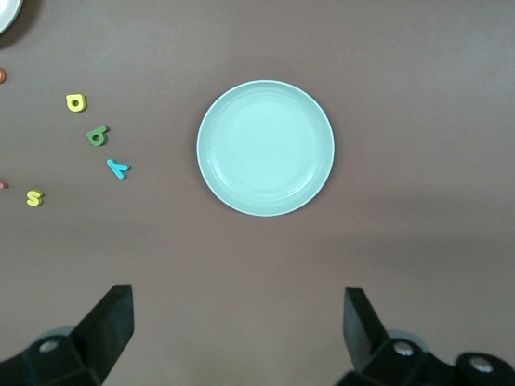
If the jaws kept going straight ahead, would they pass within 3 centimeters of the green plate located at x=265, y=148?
No.
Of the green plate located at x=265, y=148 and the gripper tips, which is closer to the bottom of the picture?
The gripper tips.
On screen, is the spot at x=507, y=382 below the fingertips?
Yes.
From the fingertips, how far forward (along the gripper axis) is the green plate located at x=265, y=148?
0.382 meters.
